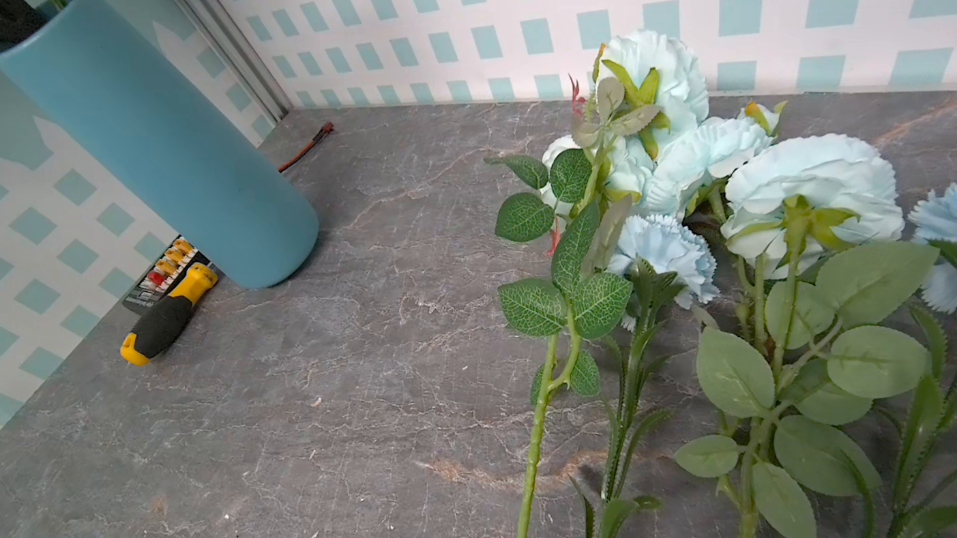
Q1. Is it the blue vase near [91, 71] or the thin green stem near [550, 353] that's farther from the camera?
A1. the blue vase

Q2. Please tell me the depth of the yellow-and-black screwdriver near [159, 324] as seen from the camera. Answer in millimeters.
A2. 438 millimeters

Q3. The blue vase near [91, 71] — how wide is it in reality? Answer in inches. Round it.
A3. 3 inches

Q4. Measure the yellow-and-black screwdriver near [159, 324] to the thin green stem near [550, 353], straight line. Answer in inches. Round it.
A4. 16 inches

